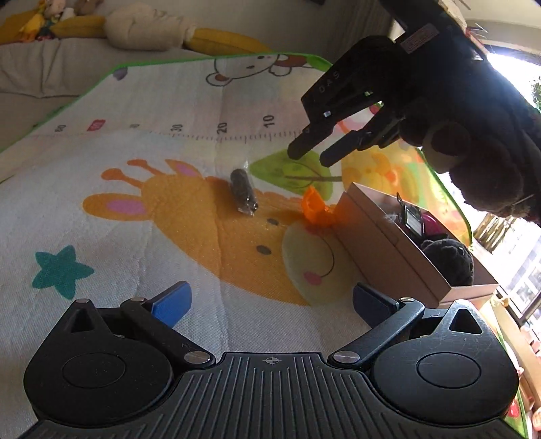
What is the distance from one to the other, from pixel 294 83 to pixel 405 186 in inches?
13.45

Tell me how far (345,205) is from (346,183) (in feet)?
0.542

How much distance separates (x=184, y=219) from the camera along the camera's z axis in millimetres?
231

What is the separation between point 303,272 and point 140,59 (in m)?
1.054

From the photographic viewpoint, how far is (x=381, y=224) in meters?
0.258

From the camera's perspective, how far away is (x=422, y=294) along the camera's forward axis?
0.192 metres

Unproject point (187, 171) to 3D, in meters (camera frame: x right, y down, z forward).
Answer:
(-0.109, -0.067, 0.315)

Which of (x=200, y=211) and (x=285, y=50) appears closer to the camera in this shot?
(x=200, y=211)

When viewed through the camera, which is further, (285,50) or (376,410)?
(285,50)

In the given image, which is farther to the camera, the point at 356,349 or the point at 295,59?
the point at 295,59

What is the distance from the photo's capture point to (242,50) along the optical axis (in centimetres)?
88.3

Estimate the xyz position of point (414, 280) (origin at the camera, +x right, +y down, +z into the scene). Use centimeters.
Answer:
(13.4, 5.4, 20.4)

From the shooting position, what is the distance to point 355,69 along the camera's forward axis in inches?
5.27

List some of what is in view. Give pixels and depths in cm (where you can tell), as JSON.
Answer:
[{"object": "cardboard box", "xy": [382, 236], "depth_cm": 25.4}, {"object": "dark plush toy", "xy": [448, 260], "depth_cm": 19.8}, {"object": "brown plush", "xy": [473, 169]}, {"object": "play mat", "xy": [101, 216], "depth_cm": 18.0}]

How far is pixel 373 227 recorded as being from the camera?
0.882ft

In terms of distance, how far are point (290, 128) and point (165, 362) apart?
49.9 centimetres

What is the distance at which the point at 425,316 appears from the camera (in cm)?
8.0

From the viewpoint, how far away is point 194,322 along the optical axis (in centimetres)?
14.7
